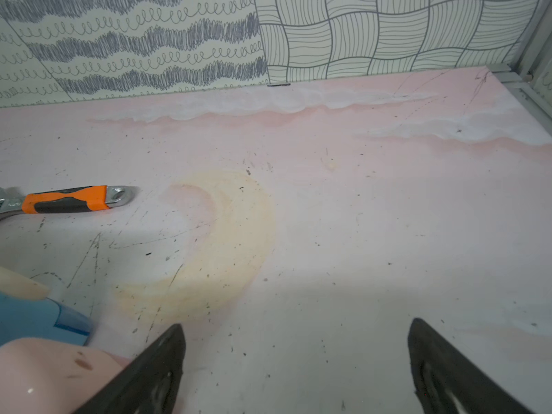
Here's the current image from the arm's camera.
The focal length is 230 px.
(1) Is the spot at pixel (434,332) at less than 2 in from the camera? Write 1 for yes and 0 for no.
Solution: 0
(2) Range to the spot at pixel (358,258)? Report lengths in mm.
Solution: 176 mm or so.
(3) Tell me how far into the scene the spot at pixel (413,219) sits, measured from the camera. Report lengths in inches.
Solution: Depth: 7.3 in.
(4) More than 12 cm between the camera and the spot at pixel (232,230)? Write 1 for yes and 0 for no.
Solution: 1
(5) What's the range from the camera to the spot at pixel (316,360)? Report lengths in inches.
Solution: Depth: 5.6 in.
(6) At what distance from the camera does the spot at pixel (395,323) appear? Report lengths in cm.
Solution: Looks like 14.5 cm.
